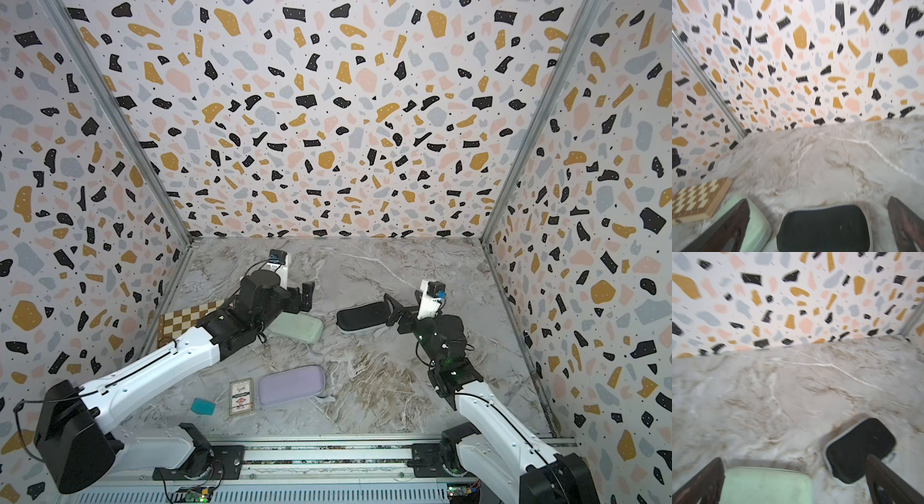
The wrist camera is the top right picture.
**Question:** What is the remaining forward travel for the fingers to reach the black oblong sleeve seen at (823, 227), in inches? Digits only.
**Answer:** 3.8

